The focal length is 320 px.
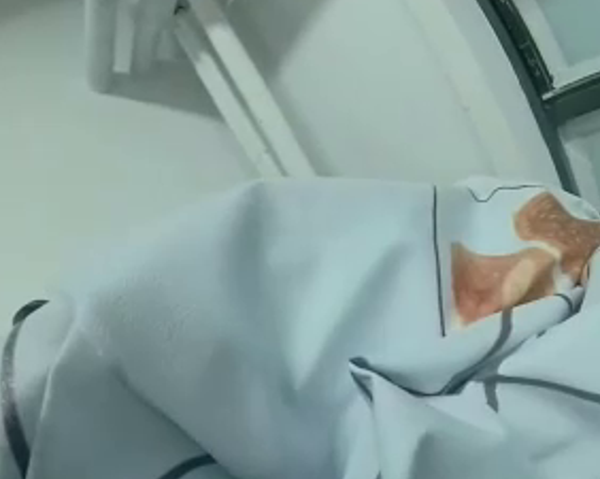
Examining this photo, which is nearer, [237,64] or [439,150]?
[439,150]

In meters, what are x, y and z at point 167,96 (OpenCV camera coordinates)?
(-0.616, -0.657, 1.522)

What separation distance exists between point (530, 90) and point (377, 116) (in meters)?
0.482

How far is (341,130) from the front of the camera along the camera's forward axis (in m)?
1.186

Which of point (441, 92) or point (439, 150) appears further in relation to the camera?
point (439, 150)

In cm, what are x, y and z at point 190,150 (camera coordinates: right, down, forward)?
(-48.5, -39.9, 150.3)

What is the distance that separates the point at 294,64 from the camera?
3.979ft

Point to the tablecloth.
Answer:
(360, 411)

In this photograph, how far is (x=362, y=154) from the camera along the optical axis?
1153mm

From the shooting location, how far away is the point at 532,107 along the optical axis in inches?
32.87

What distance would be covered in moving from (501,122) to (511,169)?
126mm

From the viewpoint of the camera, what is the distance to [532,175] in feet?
2.423

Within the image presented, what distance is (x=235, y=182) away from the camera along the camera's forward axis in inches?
60.80

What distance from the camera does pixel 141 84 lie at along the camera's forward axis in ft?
4.884

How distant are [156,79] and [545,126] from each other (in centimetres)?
159.2

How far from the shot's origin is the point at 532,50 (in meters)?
0.804

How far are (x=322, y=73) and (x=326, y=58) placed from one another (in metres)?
0.057

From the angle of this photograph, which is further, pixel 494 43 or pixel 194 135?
pixel 194 135
